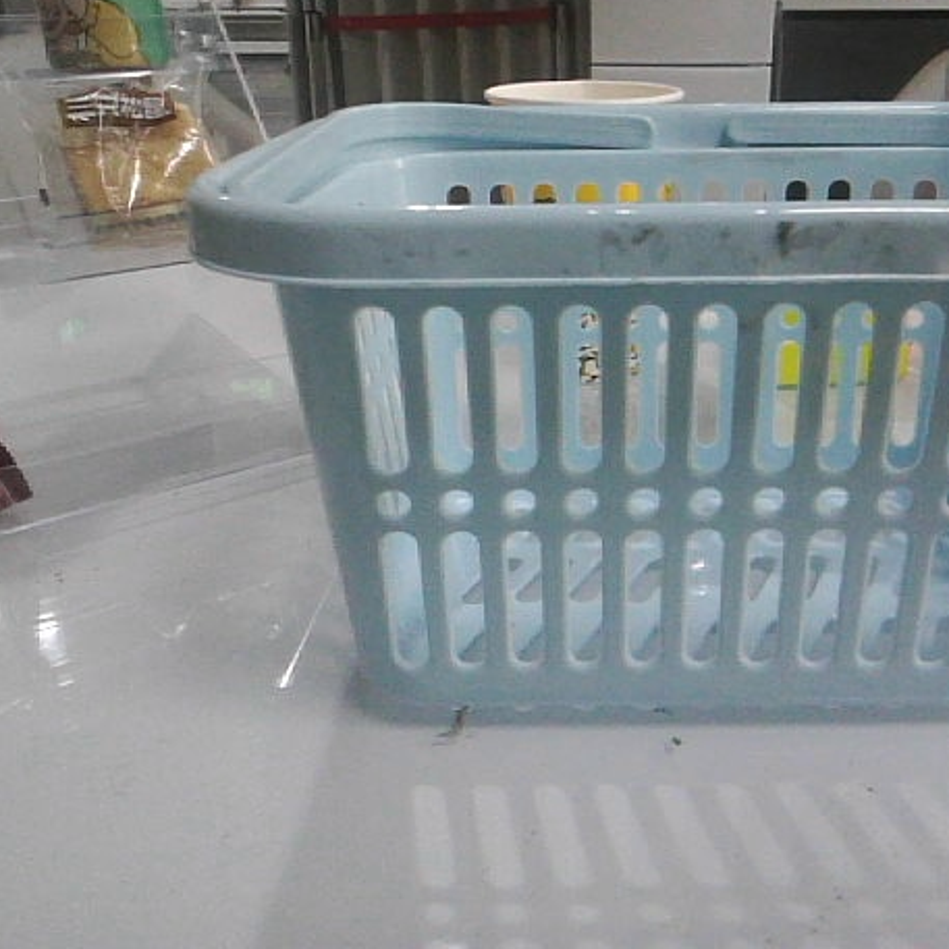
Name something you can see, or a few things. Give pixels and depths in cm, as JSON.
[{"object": "green yellow cartoon can", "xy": [94, 11], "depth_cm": 57.1}]
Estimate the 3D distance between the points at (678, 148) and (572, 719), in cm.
25.6
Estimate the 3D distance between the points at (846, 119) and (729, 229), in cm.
23.6
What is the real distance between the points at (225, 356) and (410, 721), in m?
0.433
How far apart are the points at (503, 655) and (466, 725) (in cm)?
3.6
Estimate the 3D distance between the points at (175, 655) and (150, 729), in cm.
4.5
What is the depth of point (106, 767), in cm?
33.5
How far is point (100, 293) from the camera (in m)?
0.849
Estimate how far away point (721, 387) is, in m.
0.293
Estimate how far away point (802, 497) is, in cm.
30.9
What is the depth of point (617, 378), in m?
0.292
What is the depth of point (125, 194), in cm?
55.3
